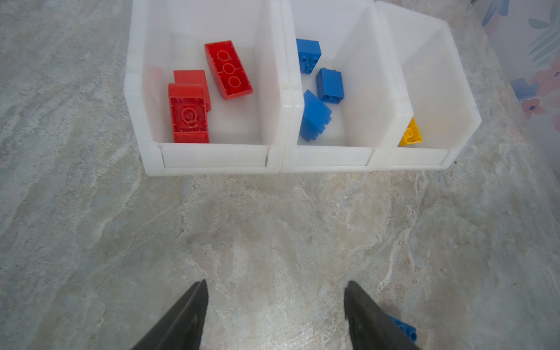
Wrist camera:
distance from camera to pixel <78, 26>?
21.2 cm
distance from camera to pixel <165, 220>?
19.0 cm
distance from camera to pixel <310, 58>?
25.2 cm
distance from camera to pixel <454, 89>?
25.1 cm
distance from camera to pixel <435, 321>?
24.4 cm
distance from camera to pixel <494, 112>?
38.9 cm
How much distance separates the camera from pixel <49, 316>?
15.3 cm
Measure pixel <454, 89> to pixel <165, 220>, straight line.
37.0 cm
